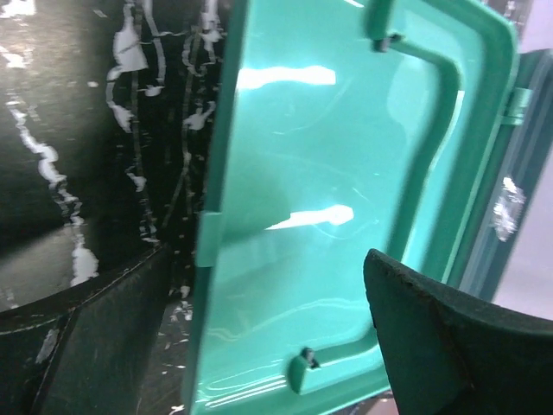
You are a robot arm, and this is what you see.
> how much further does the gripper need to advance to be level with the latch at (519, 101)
Around 7.7 centimeters
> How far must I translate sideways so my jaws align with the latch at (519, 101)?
Right: 13.3 centimeters
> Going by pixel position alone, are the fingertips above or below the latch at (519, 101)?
Below
